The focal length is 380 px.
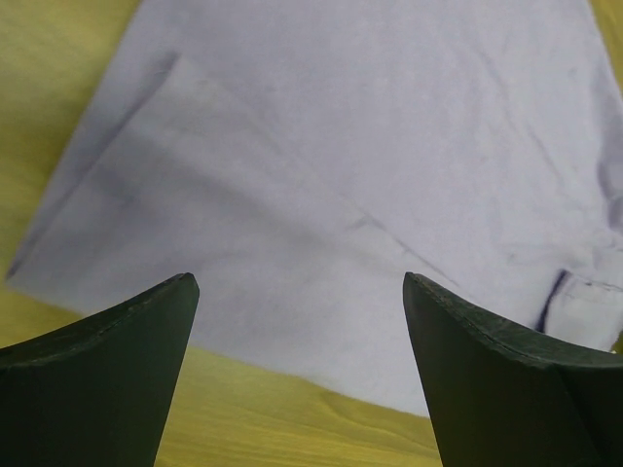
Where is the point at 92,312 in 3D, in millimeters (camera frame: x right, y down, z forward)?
(-104, 35, 178)

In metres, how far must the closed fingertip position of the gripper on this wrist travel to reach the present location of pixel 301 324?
0.10

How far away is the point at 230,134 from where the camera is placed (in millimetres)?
189

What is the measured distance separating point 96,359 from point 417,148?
0.22 metres

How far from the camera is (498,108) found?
11.08 inches

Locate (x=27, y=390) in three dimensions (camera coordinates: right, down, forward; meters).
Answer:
(-0.048, 0.026, 0.063)

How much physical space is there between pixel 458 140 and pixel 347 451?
9.88 inches

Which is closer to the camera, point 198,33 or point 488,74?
point 198,33

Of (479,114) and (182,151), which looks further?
(479,114)

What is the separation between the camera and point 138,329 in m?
0.10

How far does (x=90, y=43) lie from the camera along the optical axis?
0.15 m

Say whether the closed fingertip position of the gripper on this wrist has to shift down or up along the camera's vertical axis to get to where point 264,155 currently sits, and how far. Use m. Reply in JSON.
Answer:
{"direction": "up", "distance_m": 0.060}

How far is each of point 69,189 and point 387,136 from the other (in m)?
0.17

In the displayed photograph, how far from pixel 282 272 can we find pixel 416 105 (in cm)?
13.5

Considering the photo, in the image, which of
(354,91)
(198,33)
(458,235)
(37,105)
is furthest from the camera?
(458,235)

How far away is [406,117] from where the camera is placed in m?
0.24

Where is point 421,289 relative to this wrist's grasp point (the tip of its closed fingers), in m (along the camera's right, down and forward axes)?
(0.042, 0.001, -0.022)

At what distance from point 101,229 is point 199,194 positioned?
1.83 inches

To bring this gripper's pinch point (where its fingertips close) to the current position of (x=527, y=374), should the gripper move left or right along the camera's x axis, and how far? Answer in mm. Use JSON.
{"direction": "right", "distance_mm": 43}

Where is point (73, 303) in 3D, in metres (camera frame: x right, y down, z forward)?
(-0.110, 0.029, 0.173)

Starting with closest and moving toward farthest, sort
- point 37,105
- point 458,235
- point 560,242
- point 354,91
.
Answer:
point 37,105, point 354,91, point 458,235, point 560,242

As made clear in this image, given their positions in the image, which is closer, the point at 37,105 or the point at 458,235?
the point at 37,105

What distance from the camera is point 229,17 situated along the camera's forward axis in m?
0.17

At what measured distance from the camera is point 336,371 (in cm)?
26.8

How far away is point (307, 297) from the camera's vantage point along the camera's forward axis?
0.24 m

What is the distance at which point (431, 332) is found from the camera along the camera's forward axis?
118 mm

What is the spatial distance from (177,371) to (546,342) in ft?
0.37
